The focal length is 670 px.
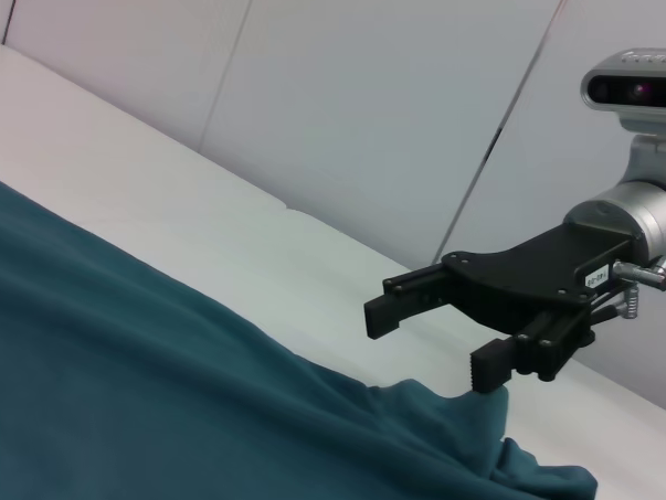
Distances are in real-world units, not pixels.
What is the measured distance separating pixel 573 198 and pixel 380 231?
0.239 metres

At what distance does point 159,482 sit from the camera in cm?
30.2

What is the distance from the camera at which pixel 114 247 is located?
1.639ft

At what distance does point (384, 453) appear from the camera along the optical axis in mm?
374

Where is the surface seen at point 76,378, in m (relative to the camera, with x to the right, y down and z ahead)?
(-0.130, 0.065, 0.344)

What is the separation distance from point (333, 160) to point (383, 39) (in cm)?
16.5

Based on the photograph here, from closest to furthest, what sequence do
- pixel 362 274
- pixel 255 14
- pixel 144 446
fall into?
pixel 144 446, pixel 362 274, pixel 255 14

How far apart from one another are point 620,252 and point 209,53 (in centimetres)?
70.9

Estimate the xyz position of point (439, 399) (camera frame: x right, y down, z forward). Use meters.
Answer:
(0.077, 0.108, 0.487)

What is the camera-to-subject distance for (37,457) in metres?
0.286

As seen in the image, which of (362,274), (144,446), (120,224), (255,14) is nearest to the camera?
(144,446)

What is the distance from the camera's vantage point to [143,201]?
662 mm

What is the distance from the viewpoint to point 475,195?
827mm

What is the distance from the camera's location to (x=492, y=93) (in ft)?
2.624

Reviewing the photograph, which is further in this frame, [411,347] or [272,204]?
[272,204]

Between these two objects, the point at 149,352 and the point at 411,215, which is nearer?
the point at 149,352

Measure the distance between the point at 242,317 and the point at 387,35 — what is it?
47.2 centimetres

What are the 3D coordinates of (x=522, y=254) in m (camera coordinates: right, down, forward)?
(0.104, 0.002, 0.371)

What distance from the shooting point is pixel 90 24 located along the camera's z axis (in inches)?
39.32

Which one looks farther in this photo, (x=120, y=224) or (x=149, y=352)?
(x=120, y=224)

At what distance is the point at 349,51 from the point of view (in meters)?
0.857

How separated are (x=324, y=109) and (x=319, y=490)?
621mm
